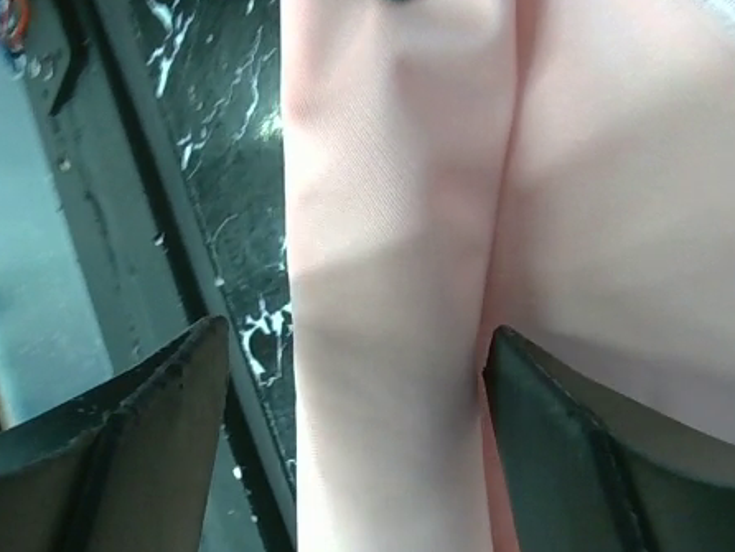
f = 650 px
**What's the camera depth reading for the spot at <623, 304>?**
134mm.

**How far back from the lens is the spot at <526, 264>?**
150mm.

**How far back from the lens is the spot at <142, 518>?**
94mm.

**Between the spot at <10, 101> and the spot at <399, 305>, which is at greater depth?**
The spot at <10, 101>.

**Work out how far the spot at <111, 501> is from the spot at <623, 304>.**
103mm.

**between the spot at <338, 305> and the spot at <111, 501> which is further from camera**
The spot at <338, 305>.

